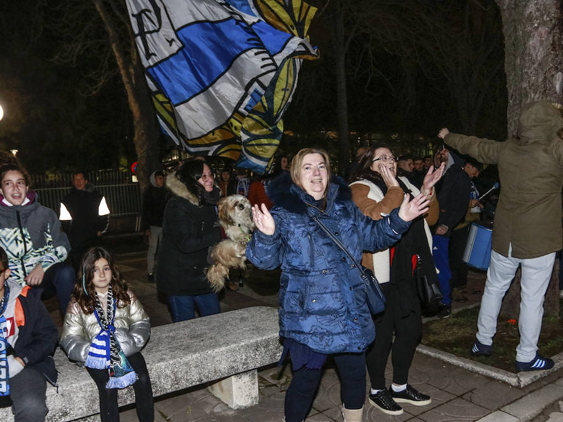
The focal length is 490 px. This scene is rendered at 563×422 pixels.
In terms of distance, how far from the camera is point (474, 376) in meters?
4.38

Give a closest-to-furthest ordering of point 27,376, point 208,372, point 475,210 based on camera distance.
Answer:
point 27,376, point 208,372, point 475,210

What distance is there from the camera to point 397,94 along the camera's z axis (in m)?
21.9

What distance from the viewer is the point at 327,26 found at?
15769mm

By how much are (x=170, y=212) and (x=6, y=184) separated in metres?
1.28

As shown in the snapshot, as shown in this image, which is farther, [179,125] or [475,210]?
[475,210]

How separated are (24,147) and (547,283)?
731 inches

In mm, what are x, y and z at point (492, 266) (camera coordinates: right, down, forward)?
(1970, 525, 4603)

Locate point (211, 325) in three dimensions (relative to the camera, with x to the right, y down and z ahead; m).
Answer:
(-0.60, 0.98, 4.11)

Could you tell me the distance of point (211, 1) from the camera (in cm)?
473

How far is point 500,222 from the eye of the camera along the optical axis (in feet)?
14.7

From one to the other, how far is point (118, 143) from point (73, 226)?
606 inches

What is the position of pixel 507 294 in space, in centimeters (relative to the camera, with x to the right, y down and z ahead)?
(258, 96, 561)

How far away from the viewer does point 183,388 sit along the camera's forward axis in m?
3.43

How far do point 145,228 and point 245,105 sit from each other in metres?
4.69

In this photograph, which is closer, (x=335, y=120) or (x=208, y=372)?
(x=208, y=372)

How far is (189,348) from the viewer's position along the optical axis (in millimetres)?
3566

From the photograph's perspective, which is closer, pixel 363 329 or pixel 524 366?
pixel 363 329

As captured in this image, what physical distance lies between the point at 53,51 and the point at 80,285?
17957 mm

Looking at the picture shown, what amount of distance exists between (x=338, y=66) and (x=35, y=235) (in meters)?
13.1

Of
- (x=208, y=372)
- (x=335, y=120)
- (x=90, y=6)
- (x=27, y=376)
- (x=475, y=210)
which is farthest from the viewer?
(x=335, y=120)

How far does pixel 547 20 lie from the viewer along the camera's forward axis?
5161mm

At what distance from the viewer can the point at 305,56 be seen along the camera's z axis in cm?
436
